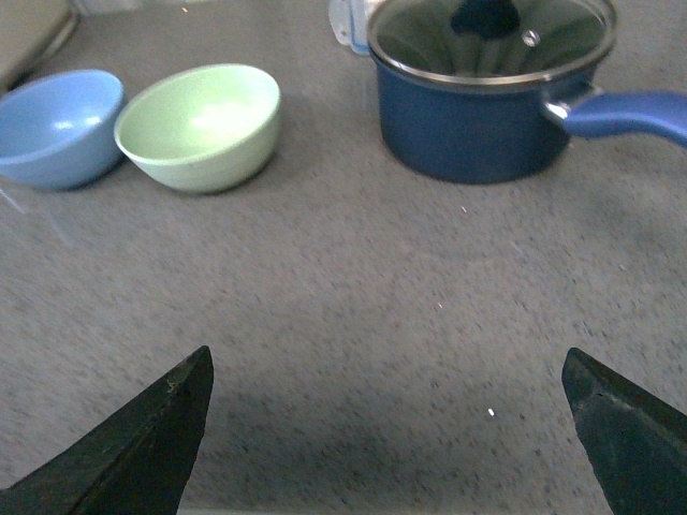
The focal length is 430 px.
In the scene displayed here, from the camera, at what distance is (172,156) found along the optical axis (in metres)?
0.374

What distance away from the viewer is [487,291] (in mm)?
270

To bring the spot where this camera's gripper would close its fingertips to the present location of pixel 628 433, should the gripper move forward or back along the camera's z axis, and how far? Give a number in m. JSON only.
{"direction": "back", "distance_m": 0.021}

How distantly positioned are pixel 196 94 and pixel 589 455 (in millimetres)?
401

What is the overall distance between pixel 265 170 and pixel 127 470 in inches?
12.86

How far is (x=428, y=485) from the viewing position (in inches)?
8.20

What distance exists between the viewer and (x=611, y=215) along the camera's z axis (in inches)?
11.64

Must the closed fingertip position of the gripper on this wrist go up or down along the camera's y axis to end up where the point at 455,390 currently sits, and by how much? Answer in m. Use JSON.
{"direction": "down", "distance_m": 0.048}

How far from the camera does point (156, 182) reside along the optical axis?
14.97 inches

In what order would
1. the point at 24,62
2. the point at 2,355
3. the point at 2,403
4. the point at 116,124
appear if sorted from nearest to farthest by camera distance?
the point at 2,403, the point at 2,355, the point at 116,124, the point at 24,62

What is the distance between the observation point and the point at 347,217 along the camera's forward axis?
1.066 feet

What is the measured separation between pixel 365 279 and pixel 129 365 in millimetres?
161

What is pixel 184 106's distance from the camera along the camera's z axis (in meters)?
0.387

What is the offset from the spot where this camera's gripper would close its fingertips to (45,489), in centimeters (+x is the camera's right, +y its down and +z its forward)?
(-4.9, 0.9, -4.1)

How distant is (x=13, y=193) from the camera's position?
1.303ft

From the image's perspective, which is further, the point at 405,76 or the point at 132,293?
the point at 132,293

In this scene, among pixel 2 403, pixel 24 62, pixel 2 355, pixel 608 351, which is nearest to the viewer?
pixel 608 351

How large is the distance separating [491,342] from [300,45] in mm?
427

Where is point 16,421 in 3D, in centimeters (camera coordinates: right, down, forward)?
(-19.8, 9.6, 25.6)

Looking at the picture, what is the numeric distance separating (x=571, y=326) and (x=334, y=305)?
0.468 ft

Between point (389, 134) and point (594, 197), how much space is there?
161mm

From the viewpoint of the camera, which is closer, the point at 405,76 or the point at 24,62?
the point at 405,76

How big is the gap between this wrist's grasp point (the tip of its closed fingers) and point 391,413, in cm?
14.5

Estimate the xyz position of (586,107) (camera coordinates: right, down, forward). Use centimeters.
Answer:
(14.2, -9.1, 24.9)

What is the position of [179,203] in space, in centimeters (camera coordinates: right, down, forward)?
(-13.8, -5.0, 35.9)

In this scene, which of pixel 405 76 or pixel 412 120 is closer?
pixel 405 76

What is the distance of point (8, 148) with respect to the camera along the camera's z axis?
39.1cm
